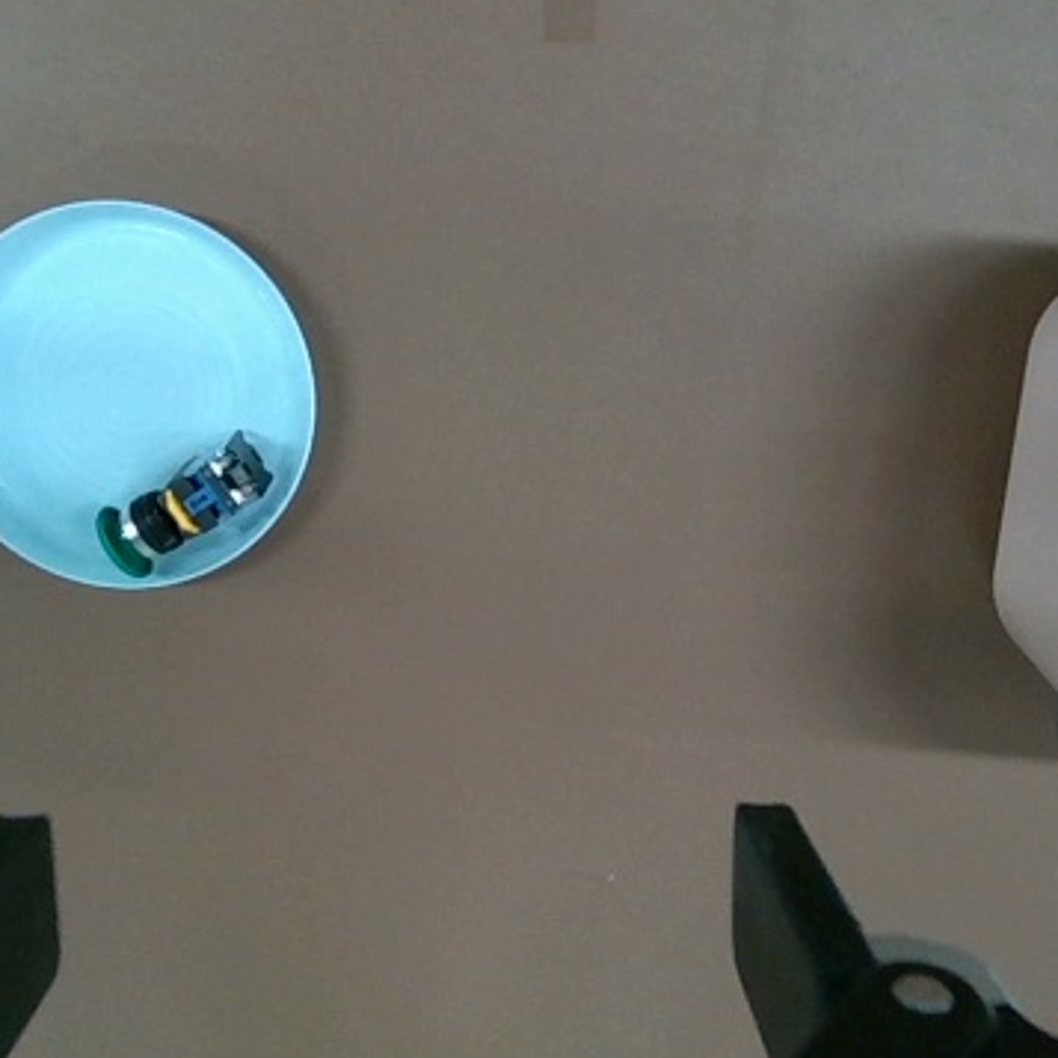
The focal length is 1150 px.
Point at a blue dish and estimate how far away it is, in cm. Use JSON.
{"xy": [54, 342], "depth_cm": 54.7}
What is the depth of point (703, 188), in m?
0.529
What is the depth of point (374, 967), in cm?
60.4
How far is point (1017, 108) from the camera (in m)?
0.519
